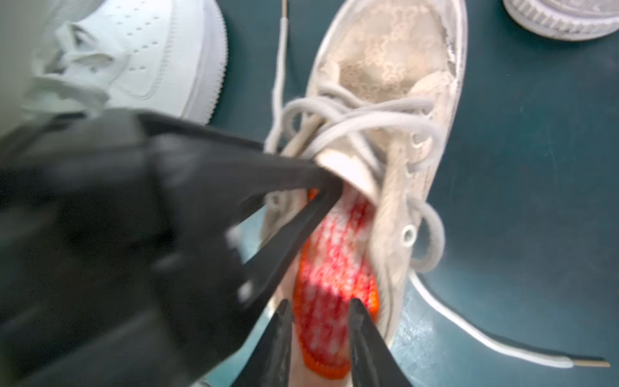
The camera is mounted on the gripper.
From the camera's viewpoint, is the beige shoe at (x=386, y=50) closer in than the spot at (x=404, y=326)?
Yep.

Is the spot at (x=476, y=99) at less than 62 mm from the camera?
Nope.

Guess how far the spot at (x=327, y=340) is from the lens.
~11.2 cm.

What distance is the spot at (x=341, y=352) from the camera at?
~11.0 cm.

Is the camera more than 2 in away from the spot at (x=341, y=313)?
Yep.

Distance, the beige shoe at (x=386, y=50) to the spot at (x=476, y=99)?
~7.4 cm.

